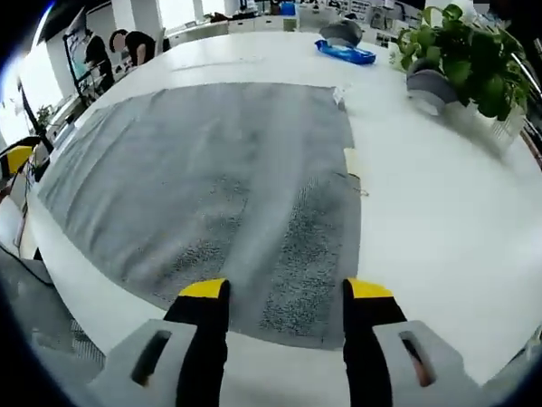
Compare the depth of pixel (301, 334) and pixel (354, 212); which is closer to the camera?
pixel (301, 334)
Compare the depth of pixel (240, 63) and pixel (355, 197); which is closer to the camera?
pixel (355, 197)
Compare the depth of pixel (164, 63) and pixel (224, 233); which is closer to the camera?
pixel (224, 233)
